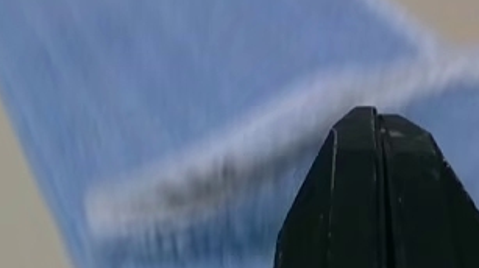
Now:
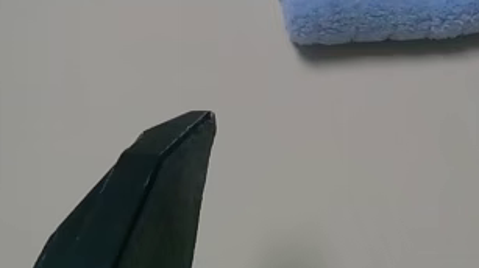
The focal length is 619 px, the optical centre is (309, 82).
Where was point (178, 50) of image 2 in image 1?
out of view
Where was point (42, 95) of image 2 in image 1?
out of view
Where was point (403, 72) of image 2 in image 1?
out of view
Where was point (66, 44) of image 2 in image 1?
out of view
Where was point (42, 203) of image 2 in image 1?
out of view
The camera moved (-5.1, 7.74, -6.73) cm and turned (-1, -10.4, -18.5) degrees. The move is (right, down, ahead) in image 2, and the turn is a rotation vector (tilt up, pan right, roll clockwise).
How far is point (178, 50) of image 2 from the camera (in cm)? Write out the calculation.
Match in image 1: out of view, so can't triangulate
Depth by eye: about 20.7 cm
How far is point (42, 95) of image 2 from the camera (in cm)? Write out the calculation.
Match in image 1: out of view, so can't triangulate
Depth by eye: about 19.5 cm
